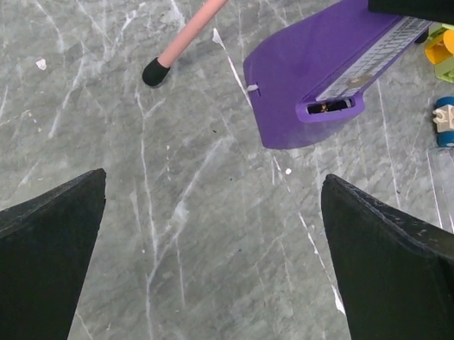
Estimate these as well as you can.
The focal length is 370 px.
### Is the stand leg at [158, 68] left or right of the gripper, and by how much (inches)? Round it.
Roughly 2 inches left for the stand leg at [158, 68].

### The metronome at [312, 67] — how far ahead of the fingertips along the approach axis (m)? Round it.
Looks like 0.16 metres.

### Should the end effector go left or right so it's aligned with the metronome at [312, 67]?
Right.

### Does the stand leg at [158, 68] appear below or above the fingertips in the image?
In the image, the stand leg at [158, 68] is above the fingertips.

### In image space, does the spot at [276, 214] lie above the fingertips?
No.

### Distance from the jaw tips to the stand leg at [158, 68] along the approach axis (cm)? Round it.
Around 19 centimetres to go.

